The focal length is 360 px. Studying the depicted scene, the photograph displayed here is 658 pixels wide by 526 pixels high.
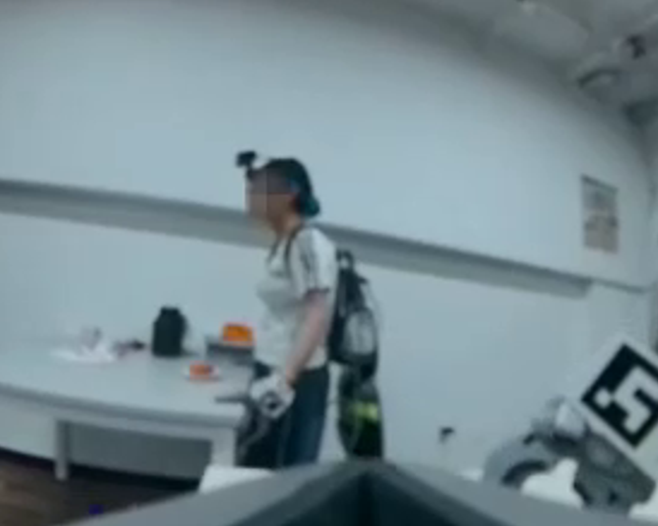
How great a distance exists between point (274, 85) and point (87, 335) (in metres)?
1.542

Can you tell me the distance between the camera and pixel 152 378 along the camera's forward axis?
3.548ft

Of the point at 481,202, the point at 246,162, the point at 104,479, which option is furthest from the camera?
the point at 481,202

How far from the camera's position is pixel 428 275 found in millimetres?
1997

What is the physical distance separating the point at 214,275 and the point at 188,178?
19.67 inches

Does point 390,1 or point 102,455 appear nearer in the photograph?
point 102,455

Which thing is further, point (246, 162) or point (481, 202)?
point (481, 202)

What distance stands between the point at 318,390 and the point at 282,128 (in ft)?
4.495

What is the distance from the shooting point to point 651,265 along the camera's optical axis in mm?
2298

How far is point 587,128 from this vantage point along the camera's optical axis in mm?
2322

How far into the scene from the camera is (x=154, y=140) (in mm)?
1743

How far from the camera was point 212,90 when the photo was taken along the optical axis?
5.976ft

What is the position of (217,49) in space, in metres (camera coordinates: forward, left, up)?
(1.846, 0.633, 1.190)

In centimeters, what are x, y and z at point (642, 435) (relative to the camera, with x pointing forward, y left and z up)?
(17.0, -20.1, -11.1)

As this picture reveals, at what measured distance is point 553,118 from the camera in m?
2.249

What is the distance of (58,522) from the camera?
1157mm

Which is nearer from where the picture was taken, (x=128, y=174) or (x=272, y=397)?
(x=272, y=397)

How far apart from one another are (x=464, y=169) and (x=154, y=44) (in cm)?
192.1

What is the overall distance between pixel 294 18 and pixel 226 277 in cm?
156.3

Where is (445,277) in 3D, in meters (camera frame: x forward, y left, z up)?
(2.015, -0.670, -0.081)

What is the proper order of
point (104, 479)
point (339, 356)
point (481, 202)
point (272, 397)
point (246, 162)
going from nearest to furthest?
1. point (272, 397)
2. point (339, 356)
3. point (246, 162)
4. point (104, 479)
5. point (481, 202)

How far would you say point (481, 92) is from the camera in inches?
84.23

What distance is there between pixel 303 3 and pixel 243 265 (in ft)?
5.327
